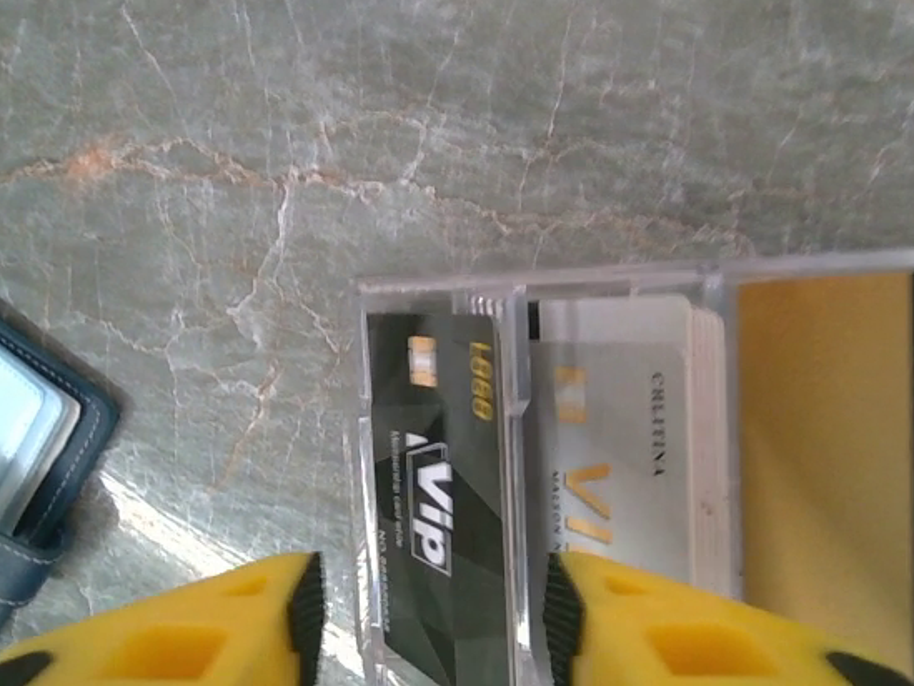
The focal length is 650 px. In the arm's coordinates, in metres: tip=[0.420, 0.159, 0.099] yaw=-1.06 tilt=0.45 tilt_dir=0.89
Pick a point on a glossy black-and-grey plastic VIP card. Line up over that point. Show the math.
Glossy black-and-grey plastic VIP card: at (435, 413)
Where the gripper would land: (469, 504)
Gap right in the image ≈ -0.009 m
Gap up in the image ≈ 0.017 m
Image right, in the arm's axes = (cos(yaw), sin(yaw)) = (cos(-1.06), sin(-1.06)) = (0.489, -0.872)
Image up, in the arm's axes = (-sin(yaw), cos(yaw)) = (0.872, 0.489)
Move = gap right × image right + gap up × image up = -0.009 × (0.489, -0.872) + 0.017 × (0.872, 0.489) = (0.010, 0.016) m
New position = tip + move = (0.420, 0.159) + (0.010, 0.016) = (0.430, 0.175) m
Length of the move = √(0.010² + 0.016²) = 0.019 m
Lined up to begin with (within 0.02 m)? 0.019 < 0.02, so yes
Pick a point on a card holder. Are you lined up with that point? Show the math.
Card holder: at (2, 430)
Where the gripper would land: (469, 504)
Gap right in the image ≈ -0.141 m
Gap up in the image ≈ 0.004 m
Image right, in the arm's axes = (cos(yaw), sin(yaw)) = (cos(-1.06), sin(-1.06)) = (0.489, -0.872)
Image up, in the arm's axes = (-sin(yaw), cos(yaw)) = (0.872, 0.489)
Move = gap right × image right + gap up × image up = -0.141 × (0.489, -0.872) + 0.004 × (0.872, 0.489) = (-0.065, 0.125) m
New position = tip + move = (0.420, 0.159) + (-0.065, 0.125) = (0.355, 0.284) m
Length of the move = √((-0.065)² + 0.125²) = 0.141 m
Lined up (within 0.02 m)? 0.141 ≥ 0.02, so no
